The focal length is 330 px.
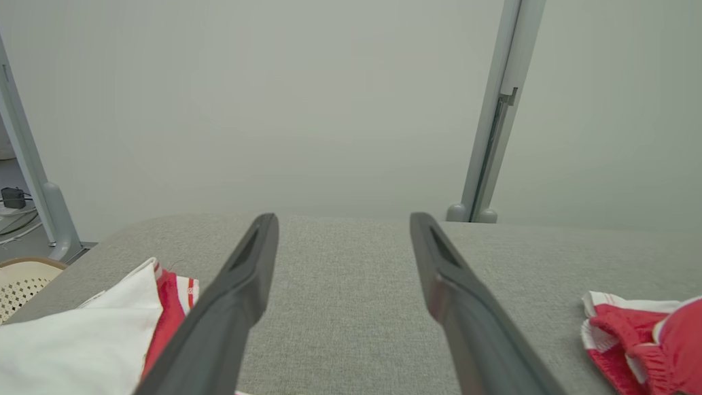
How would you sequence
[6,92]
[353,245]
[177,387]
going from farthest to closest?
[6,92], [353,245], [177,387]

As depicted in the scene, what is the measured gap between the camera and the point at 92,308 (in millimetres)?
192

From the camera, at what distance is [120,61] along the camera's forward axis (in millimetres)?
646

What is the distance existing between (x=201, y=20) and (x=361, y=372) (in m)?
0.658

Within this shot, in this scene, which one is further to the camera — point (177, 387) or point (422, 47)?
point (422, 47)

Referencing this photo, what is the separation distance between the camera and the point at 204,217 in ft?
1.471

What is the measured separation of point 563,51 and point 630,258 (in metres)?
0.416

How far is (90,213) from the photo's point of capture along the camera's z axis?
0.811 meters

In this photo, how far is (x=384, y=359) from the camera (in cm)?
23.6

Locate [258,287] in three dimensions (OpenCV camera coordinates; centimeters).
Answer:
(-2.2, 2.2, 8.0)

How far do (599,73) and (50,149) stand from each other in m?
1.167

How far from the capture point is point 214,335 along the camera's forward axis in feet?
0.211

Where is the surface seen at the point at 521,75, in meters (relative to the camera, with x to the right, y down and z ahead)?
(0.323, -0.232, 0.626)

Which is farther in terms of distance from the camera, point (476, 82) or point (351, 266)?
point (476, 82)

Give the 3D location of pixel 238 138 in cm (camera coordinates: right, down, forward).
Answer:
(-24.1, -12.7, 71.3)

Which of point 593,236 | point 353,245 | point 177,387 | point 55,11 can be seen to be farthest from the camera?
point 55,11

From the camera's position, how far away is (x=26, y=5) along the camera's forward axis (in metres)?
0.599

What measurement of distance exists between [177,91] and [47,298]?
1.598ft

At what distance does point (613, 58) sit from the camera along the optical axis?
1.971 feet

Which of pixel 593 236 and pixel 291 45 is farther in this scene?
pixel 291 45

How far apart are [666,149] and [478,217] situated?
0.405 meters

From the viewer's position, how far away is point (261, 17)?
1.996 feet

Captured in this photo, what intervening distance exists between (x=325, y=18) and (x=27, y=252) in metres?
1.086
